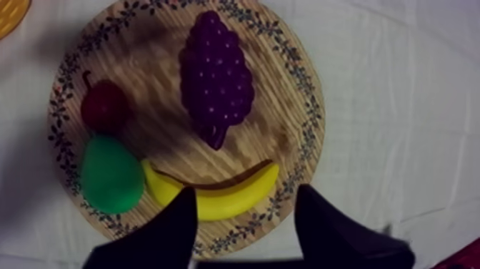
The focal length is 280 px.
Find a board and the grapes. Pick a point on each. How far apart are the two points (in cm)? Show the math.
Board: at (303, 137), depth ≈ 33.4 cm
Grapes: at (214, 75), depth ≈ 25.4 cm
Gap in the image plane ≈ 11.6 cm
Depth gap = 33.4 - 25.4 = 8.0 cm
Total distance = √(gap in the image plane² + depth gap²) = √(11.6² + 8.0²) = 14.1 cm
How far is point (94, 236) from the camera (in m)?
0.289
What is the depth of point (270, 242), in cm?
35.3
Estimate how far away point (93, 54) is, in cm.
25.4
